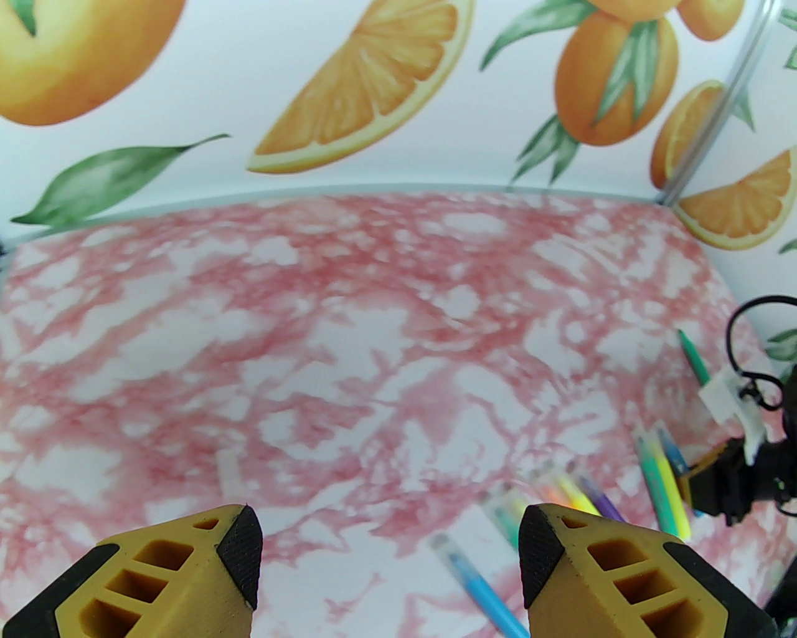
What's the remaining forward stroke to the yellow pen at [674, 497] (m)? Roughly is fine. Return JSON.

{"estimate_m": 0.13}

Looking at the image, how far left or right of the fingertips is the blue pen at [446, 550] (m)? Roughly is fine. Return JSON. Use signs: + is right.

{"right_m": 0.05}

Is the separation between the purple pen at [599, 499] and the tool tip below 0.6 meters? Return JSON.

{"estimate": true}

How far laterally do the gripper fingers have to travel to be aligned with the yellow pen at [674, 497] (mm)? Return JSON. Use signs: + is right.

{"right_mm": 294}

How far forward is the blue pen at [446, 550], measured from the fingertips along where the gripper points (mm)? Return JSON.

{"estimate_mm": 104}

